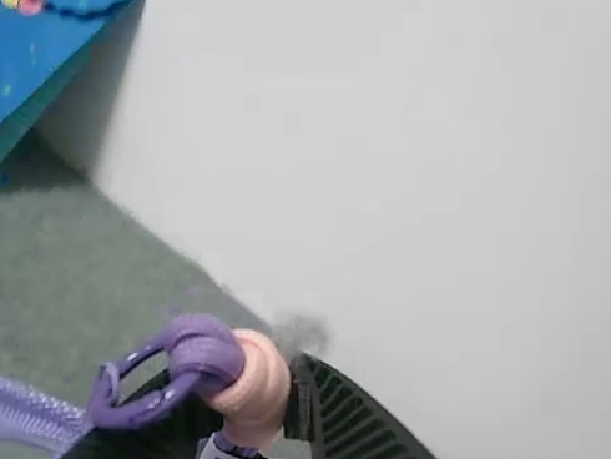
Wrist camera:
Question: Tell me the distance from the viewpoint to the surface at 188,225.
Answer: 0.596 meters.

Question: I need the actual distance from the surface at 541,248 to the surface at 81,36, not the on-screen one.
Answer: 0.458 meters.

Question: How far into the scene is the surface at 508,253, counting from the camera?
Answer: 0.451 meters.

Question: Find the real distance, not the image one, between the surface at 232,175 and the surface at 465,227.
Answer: 0.231 meters.

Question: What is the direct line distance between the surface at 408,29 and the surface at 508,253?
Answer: 0.194 meters.

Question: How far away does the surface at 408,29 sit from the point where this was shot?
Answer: 0.454 meters.

